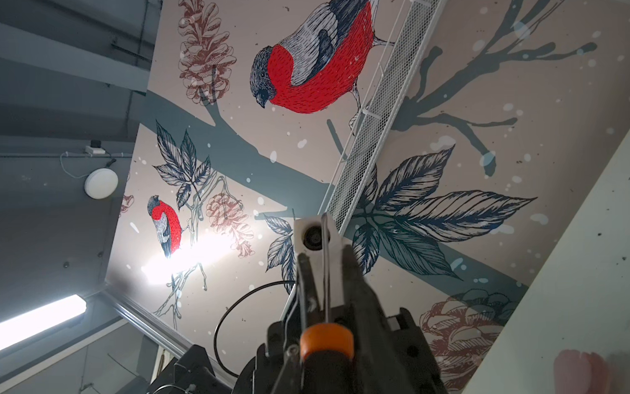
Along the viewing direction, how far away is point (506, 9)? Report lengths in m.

0.471

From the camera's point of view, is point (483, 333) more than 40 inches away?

No.

